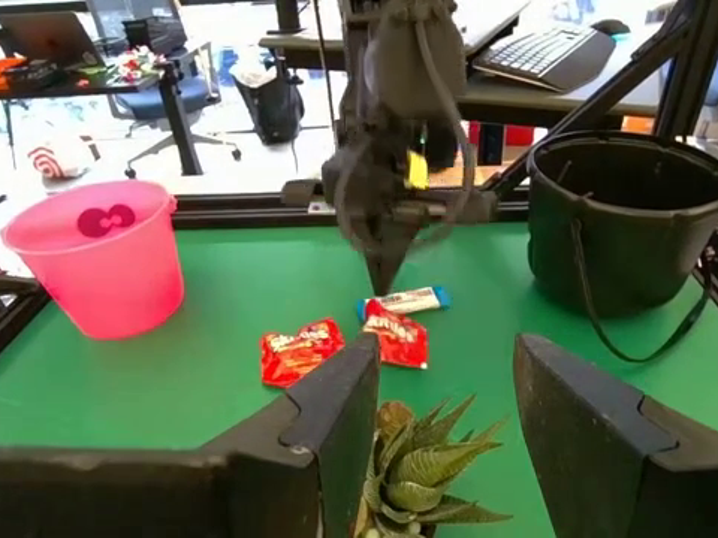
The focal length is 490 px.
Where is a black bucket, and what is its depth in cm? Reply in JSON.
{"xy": [631, 192], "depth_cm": 52.1}
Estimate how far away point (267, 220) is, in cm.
65.0
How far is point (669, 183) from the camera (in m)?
0.490
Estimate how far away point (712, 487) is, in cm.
4.4
